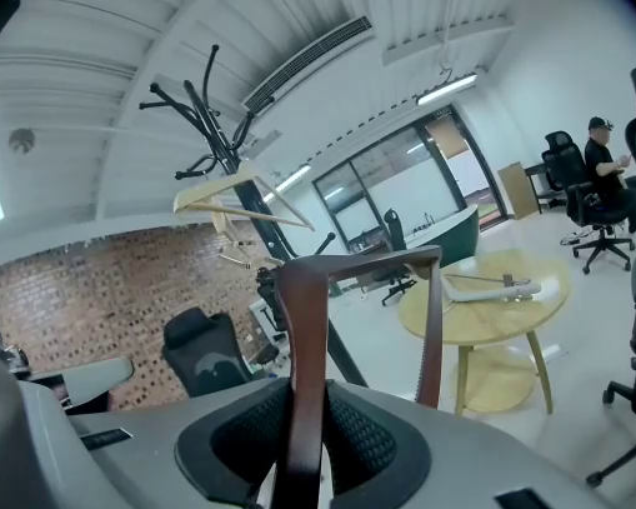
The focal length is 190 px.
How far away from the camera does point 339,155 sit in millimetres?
6904

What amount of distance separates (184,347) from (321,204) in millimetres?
6789

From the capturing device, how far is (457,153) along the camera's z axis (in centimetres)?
581.9

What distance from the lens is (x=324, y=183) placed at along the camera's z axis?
299.98 inches

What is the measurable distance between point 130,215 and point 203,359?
4145 mm

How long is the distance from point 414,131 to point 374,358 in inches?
296.33

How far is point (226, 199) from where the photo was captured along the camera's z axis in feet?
17.893

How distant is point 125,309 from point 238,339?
9.111 feet

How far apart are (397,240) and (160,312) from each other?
212.84 inches

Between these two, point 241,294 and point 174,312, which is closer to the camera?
point 174,312

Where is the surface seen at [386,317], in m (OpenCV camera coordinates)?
(1.503, 1.315, 3.883)

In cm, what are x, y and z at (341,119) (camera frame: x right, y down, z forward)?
(75.5, -405.5, 525.9)

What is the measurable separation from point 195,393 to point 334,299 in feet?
20.117

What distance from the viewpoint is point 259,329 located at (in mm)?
5175

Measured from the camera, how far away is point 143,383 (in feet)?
6.974

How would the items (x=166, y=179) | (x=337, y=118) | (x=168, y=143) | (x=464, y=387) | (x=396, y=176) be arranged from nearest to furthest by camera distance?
(x=464, y=387) → (x=168, y=143) → (x=166, y=179) → (x=337, y=118) → (x=396, y=176)

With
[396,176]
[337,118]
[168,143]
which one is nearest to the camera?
[168,143]

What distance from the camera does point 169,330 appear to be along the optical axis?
1508mm

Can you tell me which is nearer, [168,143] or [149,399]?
[149,399]

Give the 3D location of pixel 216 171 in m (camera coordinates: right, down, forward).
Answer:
(-2.414, -2.086, 4.207)

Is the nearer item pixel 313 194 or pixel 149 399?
pixel 149 399

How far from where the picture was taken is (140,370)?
2.208 m

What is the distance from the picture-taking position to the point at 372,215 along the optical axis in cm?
719.5
